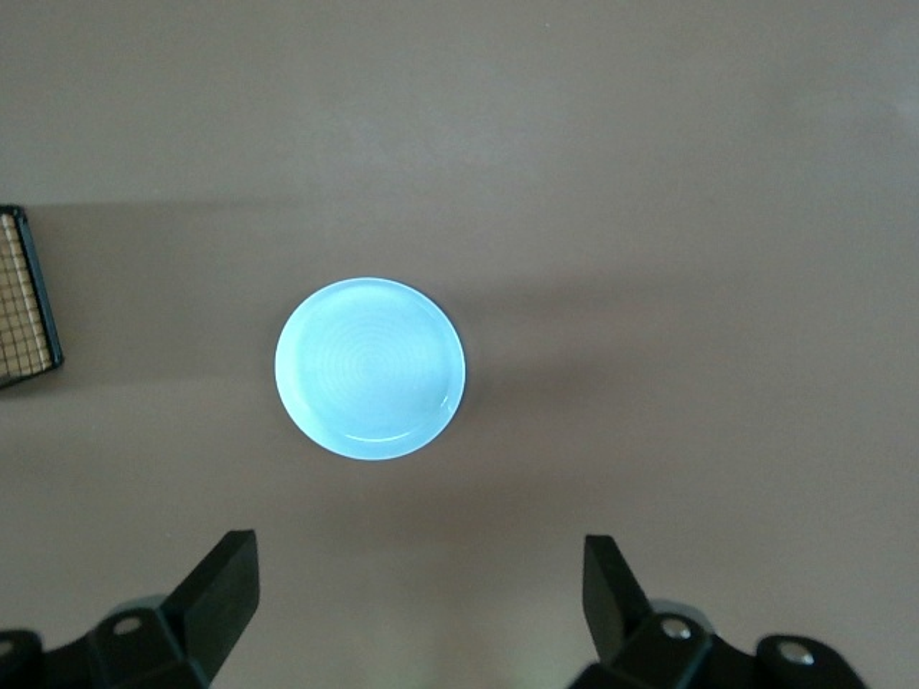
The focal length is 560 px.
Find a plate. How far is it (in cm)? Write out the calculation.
Location: (368, 358)
Endpoints: (276, 368), (464, 368)
Size in the image = 464 − 276 = 188 px
True size ≈ 18.6 cm
Depth = focal length × true size / size in the image = 560 × 18.6 / 188 = 55.4 cm
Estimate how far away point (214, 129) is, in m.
0.506
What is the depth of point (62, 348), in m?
0.551
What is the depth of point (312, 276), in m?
0.540
